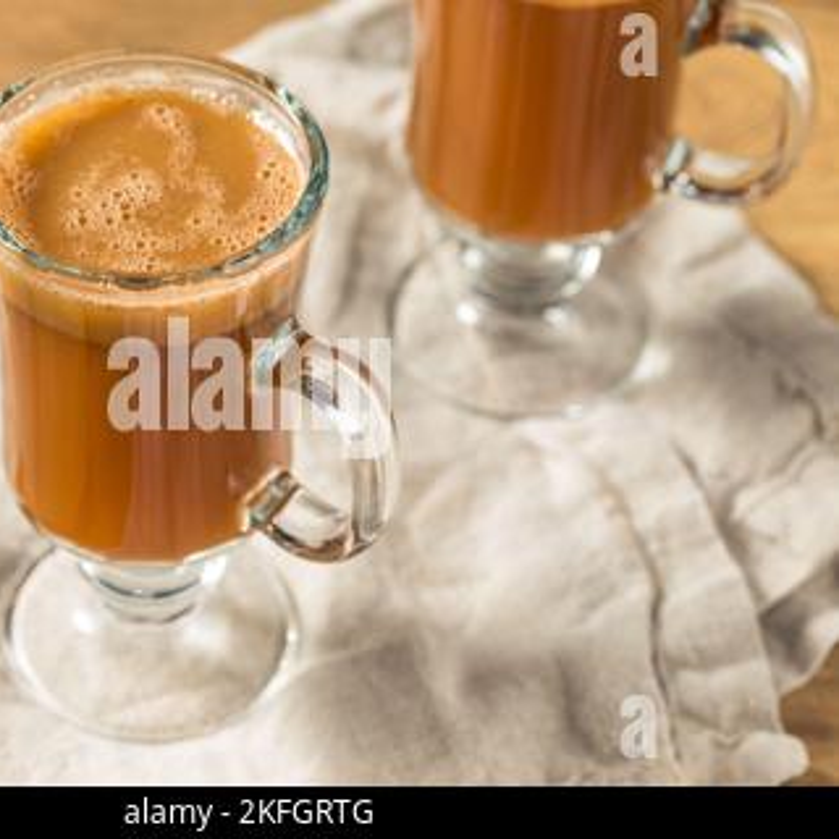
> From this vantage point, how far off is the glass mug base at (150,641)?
82.6 cm.
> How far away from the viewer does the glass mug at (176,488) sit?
The depth is 75.7 cm.
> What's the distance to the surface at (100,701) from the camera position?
I'd estimate 80.9 cm.
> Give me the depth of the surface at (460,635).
Its depth is about 82.0 cm.
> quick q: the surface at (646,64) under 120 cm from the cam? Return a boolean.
True
